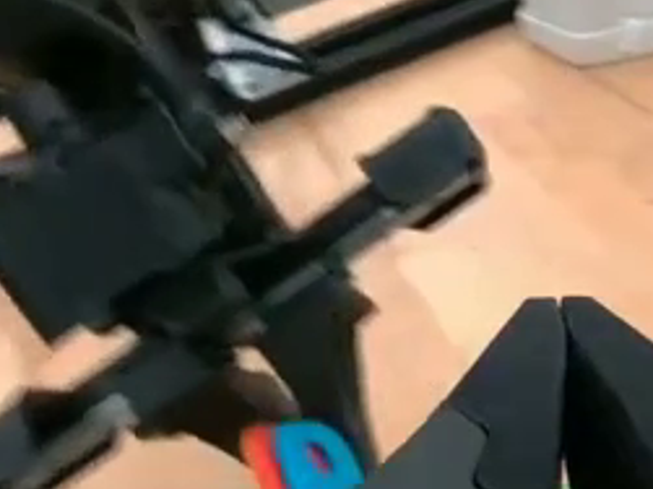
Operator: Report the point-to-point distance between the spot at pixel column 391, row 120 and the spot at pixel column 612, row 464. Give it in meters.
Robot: 0.487 m
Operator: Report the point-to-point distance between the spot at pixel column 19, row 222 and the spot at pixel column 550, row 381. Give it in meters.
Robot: 0.162 m
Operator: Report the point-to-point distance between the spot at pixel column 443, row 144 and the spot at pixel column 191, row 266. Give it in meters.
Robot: 0.078 m
